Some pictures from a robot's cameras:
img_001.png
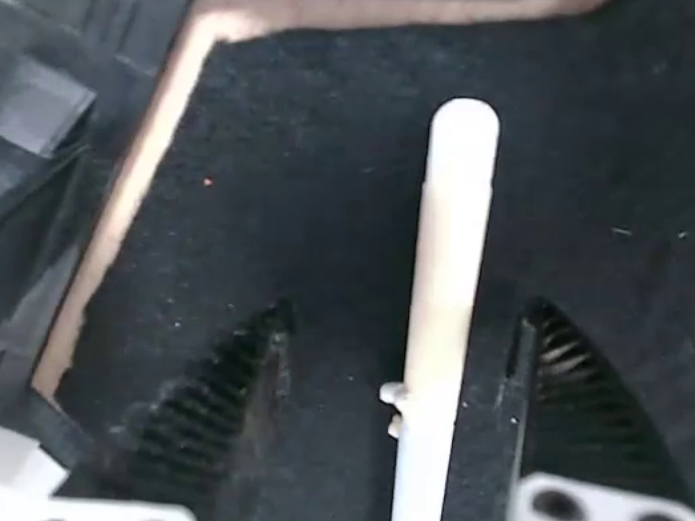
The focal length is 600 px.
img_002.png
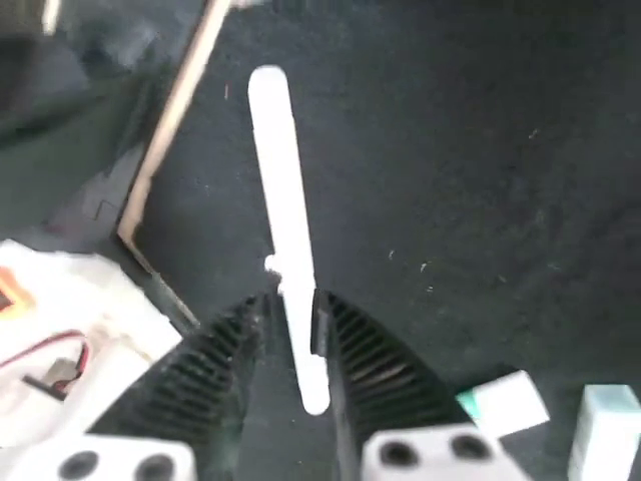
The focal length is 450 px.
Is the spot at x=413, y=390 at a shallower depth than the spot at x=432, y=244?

Yes

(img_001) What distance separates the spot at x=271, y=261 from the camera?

Around 134 millimeters

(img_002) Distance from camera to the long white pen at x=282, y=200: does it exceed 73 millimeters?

Yes

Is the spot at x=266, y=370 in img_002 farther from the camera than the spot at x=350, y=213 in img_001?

Yes

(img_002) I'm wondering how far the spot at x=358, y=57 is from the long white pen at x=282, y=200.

Around 53 millimeters

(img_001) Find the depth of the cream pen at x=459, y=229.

Around 120 millimeters

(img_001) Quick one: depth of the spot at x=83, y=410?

Around 155 millimeters

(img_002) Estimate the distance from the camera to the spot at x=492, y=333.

Around 182 millimeters

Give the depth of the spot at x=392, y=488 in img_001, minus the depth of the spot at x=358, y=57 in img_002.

30 millimeters

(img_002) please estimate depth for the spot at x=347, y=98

Around 140 millimeters

